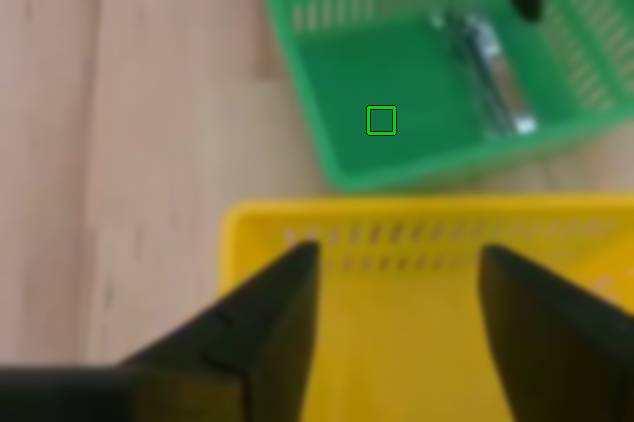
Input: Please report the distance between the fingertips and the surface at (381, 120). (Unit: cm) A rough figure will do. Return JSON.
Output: {"answer_cm": 14}
